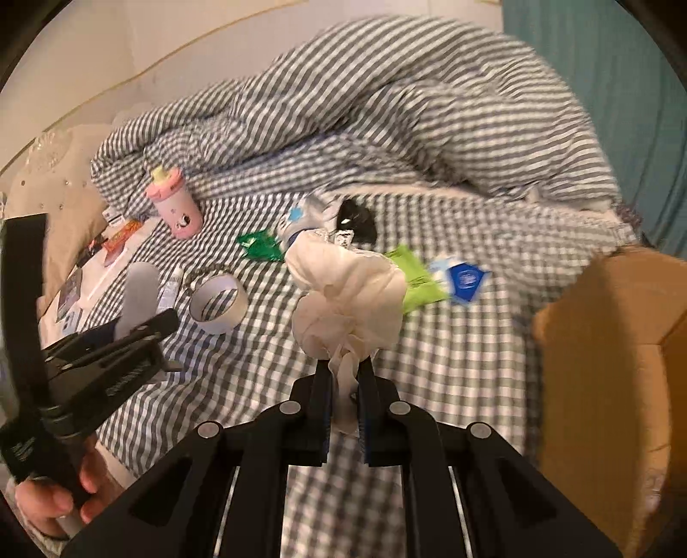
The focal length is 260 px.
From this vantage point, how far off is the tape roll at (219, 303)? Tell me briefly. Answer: Its depth is about 35.1 cm.
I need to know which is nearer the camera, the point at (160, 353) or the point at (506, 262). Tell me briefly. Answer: The point at (160, 353) is closer to the camera.
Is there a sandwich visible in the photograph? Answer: No, there is no sandwich visible.
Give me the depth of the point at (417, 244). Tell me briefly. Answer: The camera is 36.2 cm from the point at (417, 244).
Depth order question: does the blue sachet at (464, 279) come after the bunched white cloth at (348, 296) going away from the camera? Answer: yes
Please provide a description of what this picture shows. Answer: A black gripper holds a bunched, pale fabric-like item above a black-and-white checkered bed covering with assorted small items on it, while a hand and another black device appear at the left and a cardboard box stands at the right.
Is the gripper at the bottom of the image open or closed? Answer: Closed on a pale item.
